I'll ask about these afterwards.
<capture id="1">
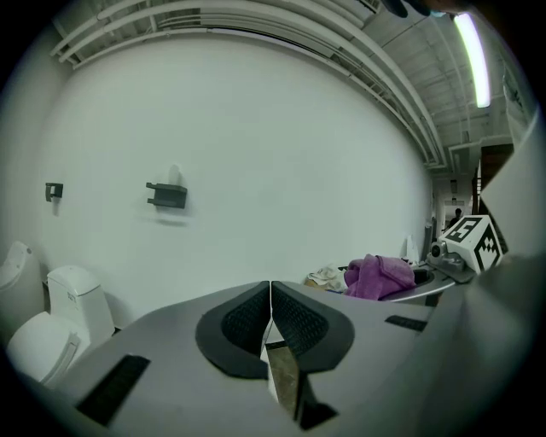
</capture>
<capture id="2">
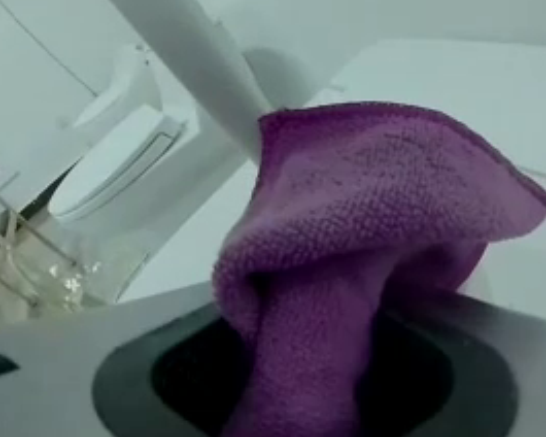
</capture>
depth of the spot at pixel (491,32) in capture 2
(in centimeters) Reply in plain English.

Maybe 34.6 cm.

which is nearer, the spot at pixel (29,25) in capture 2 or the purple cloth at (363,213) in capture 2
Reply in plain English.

The purple cloth at (363,213) in capture 2, by the look of it.

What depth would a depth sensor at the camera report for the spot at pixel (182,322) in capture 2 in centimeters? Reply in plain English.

8.3 cm from the camera.

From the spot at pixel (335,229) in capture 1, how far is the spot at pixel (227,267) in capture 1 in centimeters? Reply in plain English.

Close to 67.0 cm.

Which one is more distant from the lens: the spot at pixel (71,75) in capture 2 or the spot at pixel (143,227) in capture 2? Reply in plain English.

It would be the spot at pixel (71,75) in capture 2.

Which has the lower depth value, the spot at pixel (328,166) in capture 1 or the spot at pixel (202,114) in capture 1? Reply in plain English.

The spot at pixel (202,114) in capture 1 is closest.

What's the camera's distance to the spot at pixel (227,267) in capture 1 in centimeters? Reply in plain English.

59.6 cm, roughly.

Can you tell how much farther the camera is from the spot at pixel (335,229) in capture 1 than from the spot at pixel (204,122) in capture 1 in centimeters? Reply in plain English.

Approximately 26.8 cm.

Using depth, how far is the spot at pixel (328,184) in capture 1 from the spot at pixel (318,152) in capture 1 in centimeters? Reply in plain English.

Straight line: 19.9 cm.

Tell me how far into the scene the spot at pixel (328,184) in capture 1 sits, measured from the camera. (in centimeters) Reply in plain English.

The spot at pixel (328,184) in capture 1 sits about 73.3 cm away.

